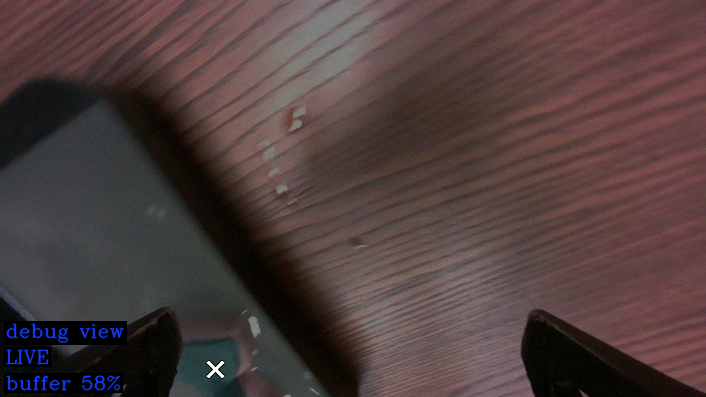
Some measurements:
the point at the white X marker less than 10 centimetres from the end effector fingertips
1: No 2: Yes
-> 1: No
